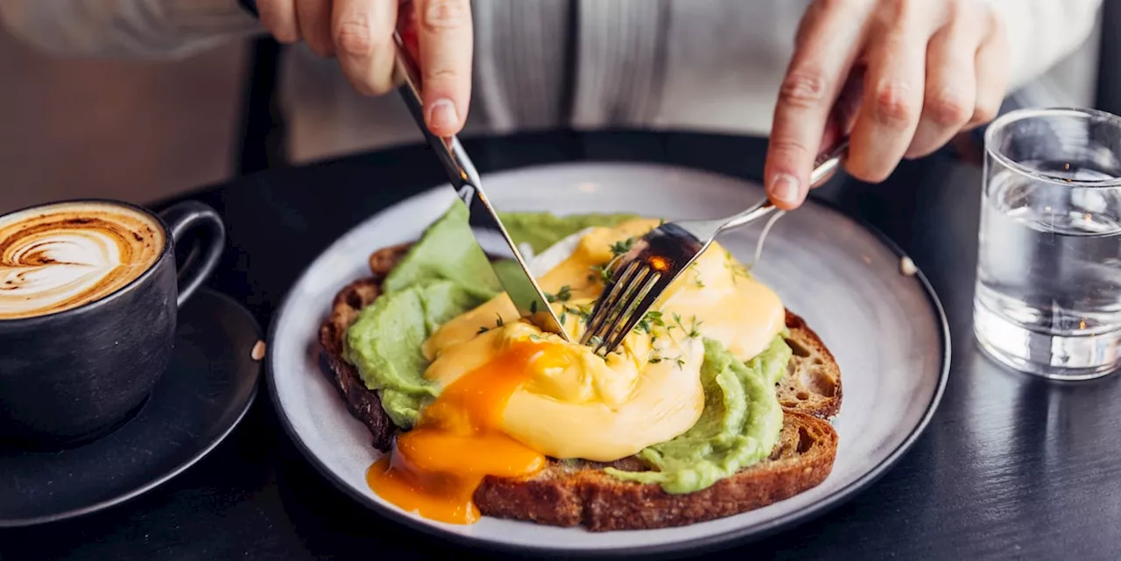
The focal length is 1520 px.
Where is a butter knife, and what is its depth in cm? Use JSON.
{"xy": [477, 200], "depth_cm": 61.9}
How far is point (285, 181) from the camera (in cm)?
78.3
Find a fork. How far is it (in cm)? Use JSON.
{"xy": [672, 263], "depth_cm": 61.1}
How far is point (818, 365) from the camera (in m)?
0.61
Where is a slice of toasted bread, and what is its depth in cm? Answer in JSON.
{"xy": [588, 478], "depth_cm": 53.9}
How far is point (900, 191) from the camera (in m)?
0.75
